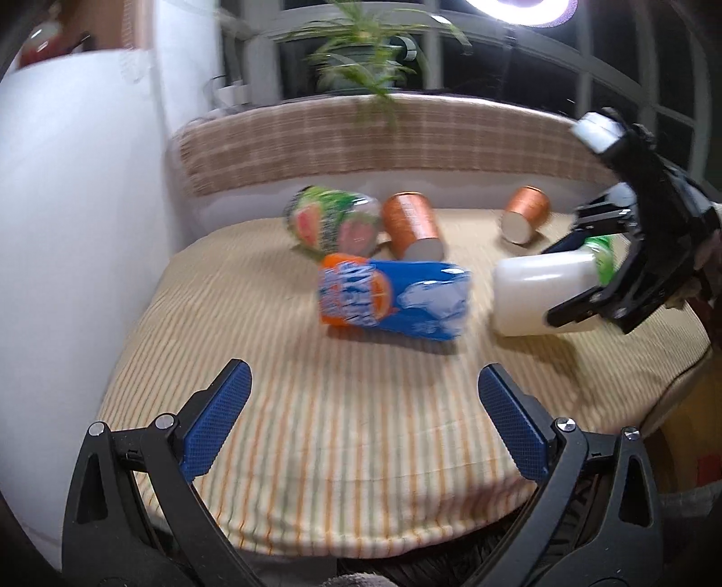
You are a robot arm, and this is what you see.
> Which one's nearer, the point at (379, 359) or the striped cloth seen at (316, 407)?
striped cloth seen at (316, 407)
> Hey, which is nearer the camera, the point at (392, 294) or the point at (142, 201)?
point at (392, 294)
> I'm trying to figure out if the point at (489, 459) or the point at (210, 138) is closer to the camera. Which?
point at (489, 459)
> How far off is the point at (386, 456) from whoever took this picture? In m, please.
0.160
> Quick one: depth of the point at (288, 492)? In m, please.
0.139
